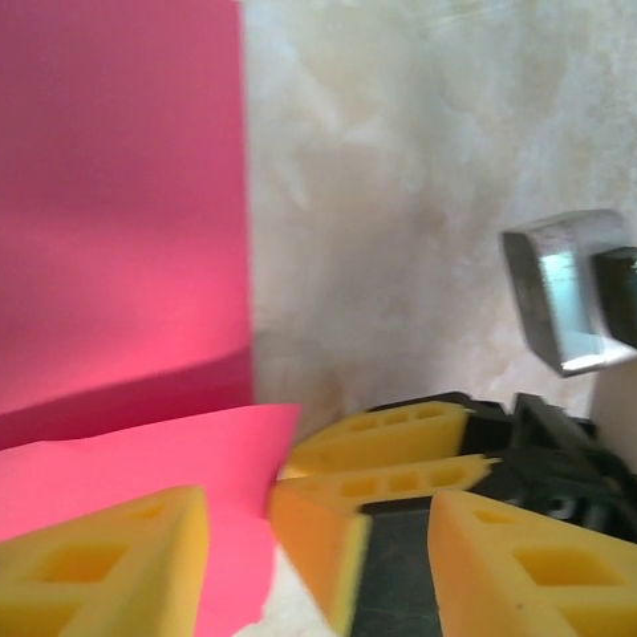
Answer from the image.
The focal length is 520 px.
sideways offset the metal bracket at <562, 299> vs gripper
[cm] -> About 5.6cm right.
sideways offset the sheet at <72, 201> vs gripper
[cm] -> About 5.3cm left.
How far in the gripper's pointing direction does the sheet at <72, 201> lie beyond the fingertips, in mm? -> 42mm.
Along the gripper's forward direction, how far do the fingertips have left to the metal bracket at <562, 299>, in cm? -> 4.1cm forward.
